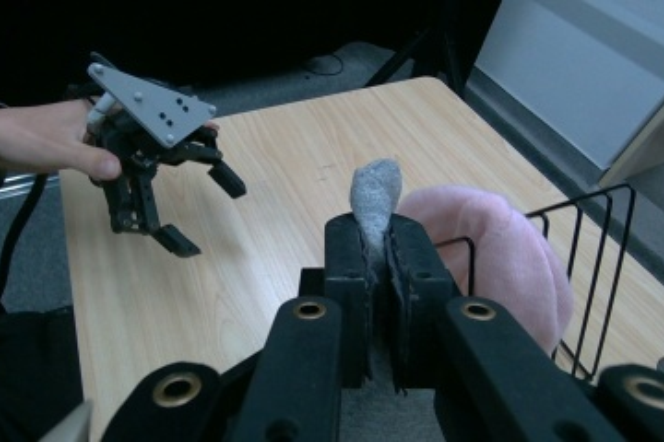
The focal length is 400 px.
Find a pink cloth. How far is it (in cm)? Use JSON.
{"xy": [521, 279], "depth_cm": 23.6}
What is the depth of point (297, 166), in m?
0.53
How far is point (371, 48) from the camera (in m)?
1.95
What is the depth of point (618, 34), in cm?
122.9
